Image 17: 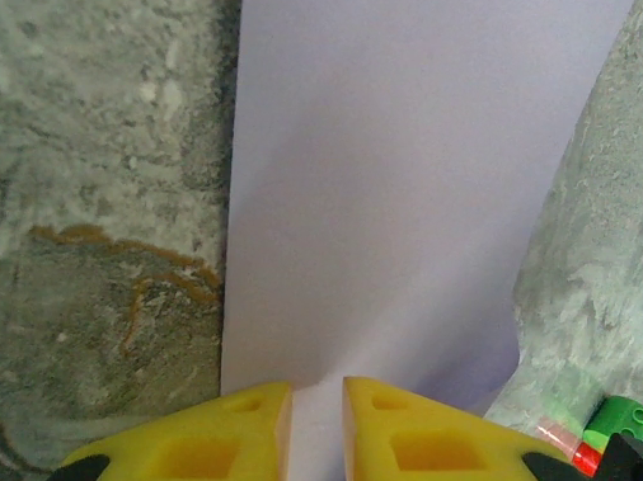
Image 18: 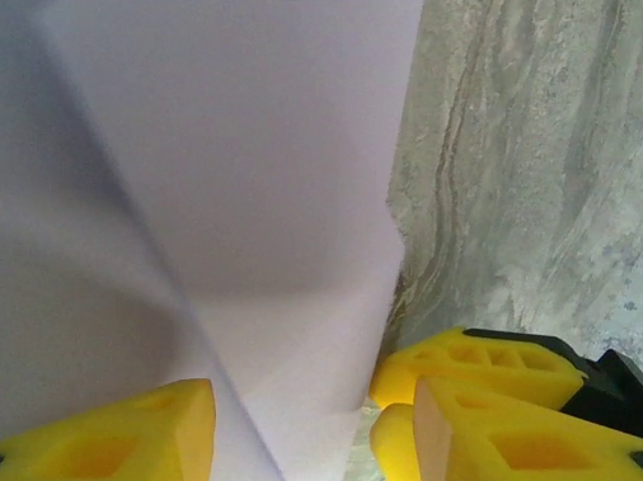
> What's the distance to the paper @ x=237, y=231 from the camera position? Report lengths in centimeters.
9.3
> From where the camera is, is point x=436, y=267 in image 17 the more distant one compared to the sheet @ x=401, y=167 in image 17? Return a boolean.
true
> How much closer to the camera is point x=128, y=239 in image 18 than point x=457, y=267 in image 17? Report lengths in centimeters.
4.1
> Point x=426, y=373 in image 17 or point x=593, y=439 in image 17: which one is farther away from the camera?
point x=593, y=439 in image 17
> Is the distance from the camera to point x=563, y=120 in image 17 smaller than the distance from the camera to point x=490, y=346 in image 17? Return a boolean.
true
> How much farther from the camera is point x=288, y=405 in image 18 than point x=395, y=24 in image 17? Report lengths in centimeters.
6.7
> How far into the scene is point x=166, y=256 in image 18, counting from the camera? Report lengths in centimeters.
8.3
